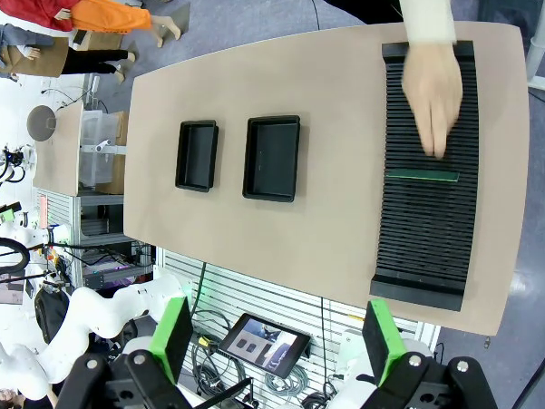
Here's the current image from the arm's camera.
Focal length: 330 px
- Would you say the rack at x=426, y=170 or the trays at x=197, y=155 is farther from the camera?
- the trays
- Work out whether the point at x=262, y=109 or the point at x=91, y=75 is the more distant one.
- the point at x=91, y=75
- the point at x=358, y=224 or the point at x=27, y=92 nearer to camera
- The point at x=358, y=224, it seems.
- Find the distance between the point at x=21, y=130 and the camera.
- Its depth is about 101.3 in.
